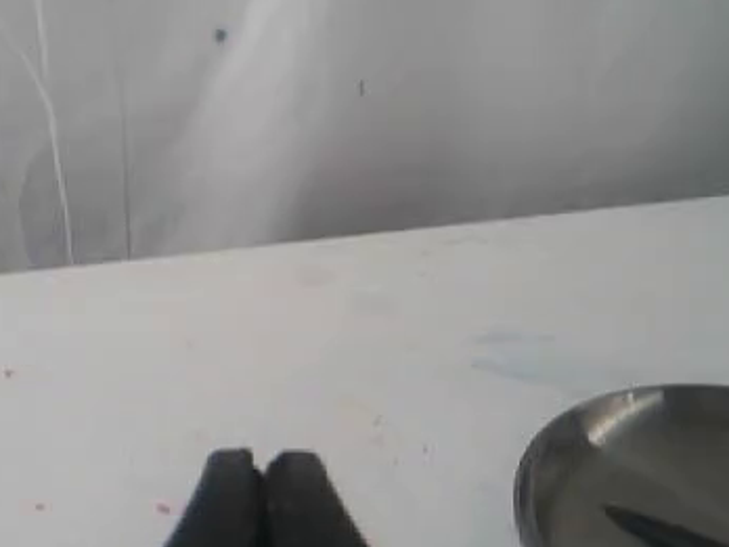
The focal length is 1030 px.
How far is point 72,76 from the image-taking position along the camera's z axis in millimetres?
731

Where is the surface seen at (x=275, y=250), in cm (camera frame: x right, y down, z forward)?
(-6.8, -1.8, 78.2)

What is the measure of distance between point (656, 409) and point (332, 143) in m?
0.343

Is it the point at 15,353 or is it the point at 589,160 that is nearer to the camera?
the point at 15,353

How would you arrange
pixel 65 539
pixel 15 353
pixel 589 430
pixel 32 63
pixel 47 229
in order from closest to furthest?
1. pixel 65 539
2. pixel 589 430
3. pixel 15 353
4. pixel 32 63
5. pixel 47 229

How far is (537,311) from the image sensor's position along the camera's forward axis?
71.8 cm

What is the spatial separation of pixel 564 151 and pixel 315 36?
0.808 ft

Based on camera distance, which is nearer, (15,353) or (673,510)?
(673,510)

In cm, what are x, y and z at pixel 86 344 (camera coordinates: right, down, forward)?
(-17.5, 4.5, 63.8)

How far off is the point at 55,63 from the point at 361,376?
32.1 cm

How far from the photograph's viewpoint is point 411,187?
2.822 ft

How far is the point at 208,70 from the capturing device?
2.502 feet

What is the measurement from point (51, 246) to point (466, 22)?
368 mm

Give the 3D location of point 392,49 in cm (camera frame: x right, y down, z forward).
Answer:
(2.2, -17.4, 80.2)

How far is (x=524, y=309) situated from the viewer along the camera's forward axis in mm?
720

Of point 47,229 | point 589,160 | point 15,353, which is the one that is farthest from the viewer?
point 589,160

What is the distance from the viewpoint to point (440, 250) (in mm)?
799

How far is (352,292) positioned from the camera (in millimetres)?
726

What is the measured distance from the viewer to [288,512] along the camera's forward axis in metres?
0.099

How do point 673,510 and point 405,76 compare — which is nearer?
point 673,510

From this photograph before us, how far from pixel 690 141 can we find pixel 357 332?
409 mm

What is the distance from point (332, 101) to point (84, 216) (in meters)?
0.213

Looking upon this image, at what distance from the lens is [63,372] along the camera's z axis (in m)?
0.608
